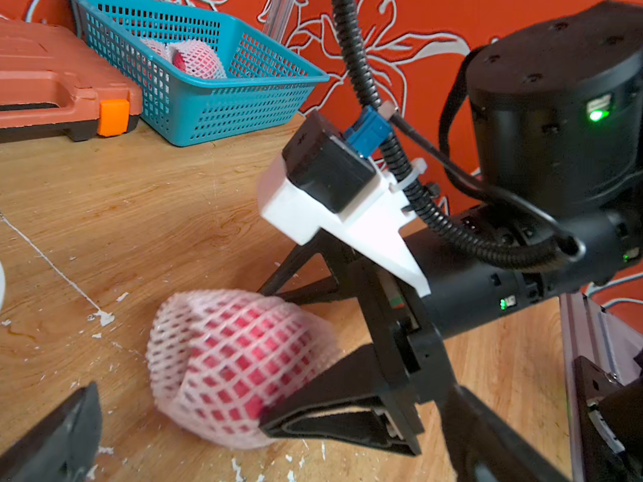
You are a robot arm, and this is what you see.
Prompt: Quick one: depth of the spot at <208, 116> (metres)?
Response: 0.409

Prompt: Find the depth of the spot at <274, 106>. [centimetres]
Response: 53.2

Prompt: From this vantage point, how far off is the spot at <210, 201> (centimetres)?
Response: 37.9

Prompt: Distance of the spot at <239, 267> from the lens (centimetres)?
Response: 33.0

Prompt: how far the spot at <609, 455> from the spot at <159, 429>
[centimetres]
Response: 40.8

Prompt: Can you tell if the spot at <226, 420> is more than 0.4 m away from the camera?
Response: no

